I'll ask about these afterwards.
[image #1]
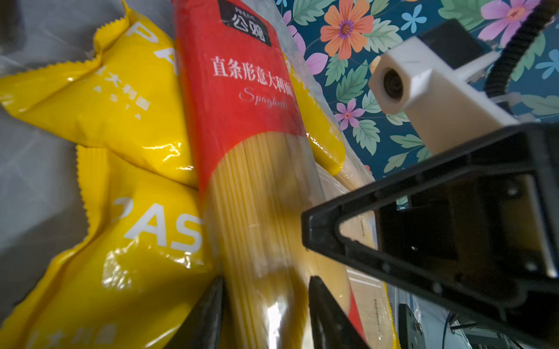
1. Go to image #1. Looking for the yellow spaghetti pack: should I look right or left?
Left
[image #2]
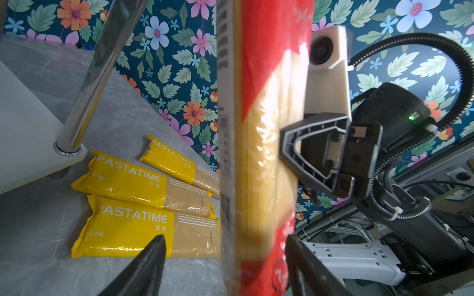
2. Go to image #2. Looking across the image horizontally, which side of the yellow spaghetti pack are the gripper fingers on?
Right
